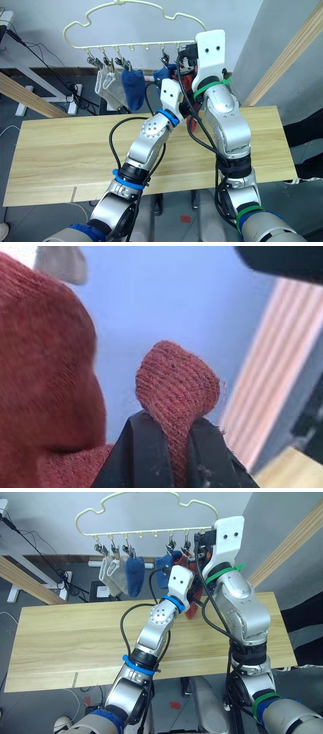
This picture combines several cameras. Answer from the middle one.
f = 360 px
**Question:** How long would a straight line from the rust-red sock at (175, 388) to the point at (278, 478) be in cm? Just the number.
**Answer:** 32.0

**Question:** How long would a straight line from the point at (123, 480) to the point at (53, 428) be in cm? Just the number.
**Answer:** 3.8

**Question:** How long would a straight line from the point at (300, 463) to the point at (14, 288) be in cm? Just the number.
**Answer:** 40.3

